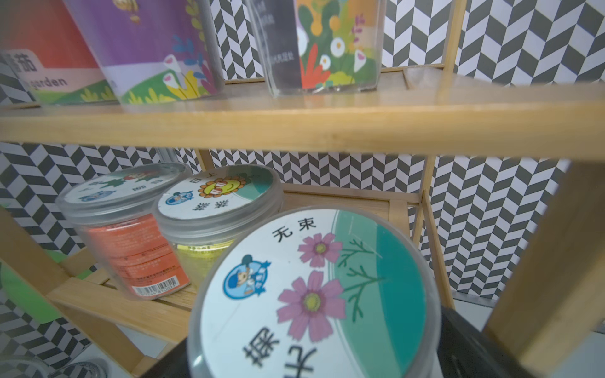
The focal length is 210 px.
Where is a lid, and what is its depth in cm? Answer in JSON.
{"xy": [282, 284], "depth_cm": 8.0}
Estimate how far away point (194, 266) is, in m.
0.133
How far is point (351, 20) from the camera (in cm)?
7.6
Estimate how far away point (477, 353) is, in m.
0.064
